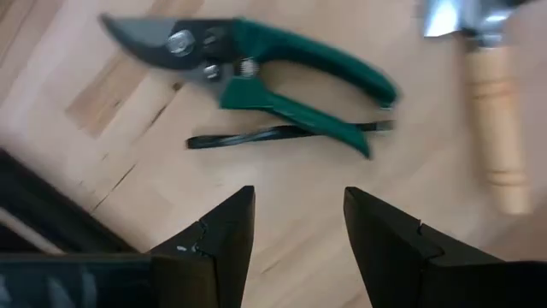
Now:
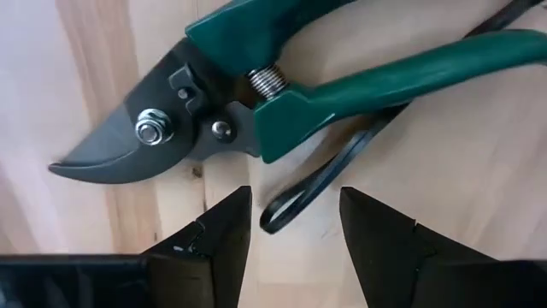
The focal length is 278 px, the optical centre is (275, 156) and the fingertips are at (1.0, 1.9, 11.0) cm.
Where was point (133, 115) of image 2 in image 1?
[175, 30]
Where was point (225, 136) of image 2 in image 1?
[208, 77]
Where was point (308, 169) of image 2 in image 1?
[236, 130]
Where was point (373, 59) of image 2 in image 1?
[303, 101]
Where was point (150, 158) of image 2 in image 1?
[162, 57]
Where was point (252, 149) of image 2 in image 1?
[216, 95]
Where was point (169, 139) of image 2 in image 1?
[183, 55]
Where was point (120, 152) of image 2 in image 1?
[149, 40]
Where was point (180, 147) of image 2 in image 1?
[182, 64]
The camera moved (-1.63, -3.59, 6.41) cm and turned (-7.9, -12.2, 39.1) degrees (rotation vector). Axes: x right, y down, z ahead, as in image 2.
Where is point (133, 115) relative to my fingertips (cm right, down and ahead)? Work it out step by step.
Match in image 1: (175, 30)
Lens distortion: small
Without the rotation = (175, 30) rotated by (7.9, 12.2, -39.1) degrees = (164, 68)
Parallax in y = 68 - 115 = -47 px
Pixels from centre = 68 - 156 = -88 px
Depth = (focal length * move down - pixels from centre * move ahead) / parallax = (278 * (-3.59) - (-88) * 6.41) / (-47) = (-998.02 - (-564.08)) / (-47) = -433.94 / (-47) = 9.2 cm
Right of the camera = (x - centre x) * depth / focal length = (133 - 275) * 9.2 / 278 = -4.7 cm
Down from the camera = (y - centre y) * depth / focal length = (115 - 156) * 9.2 / 278 = -1.4 cm
From the fingertips = (right, down, depth) - fingertips = (-4.7, -1.4, 9.2) - (1.0, 1.9, 11.0) = (-5.7, -3.3, -1.8) cm
Would closing now pinch that exact spot? no
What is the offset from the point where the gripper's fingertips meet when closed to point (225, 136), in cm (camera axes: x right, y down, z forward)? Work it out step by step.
Match in image 1: (208, 77)
Lens distortion: small
Without the rotation = (208, 77) rotated by (7.9, 12.2, -39.1) degrees = (216, 83)
Parallax in y = 83 - 136 = -53 px
Pixels from centre = 83 - 156 = -73 px
Depth = (focal length * move down - pixels from centre * move ahead) / parallax = (278 * (-3.59) - (-73) * 6.41) / (-53) = (-998.02 - (-467.93)) / (-53) = -530.09 / (-53) = 10.0 cm
Right of the camera = (x - centre x) * depth / focal length = (225 - 275) * 10.0 / 278 = -1.8 cm
Down from the camera = (y - centre y) * depth / focal length = (136 - 156) * 10.0 / 278 = -0.7 cm
From the fingertips = (right, down, depth) - fingertips = (-1.8, -0.7, 10.0) - (1.0, 1.9, 11.0) = (-2.8, -2.6, -1.0) cm
Would closing now pinch that exact spot? no
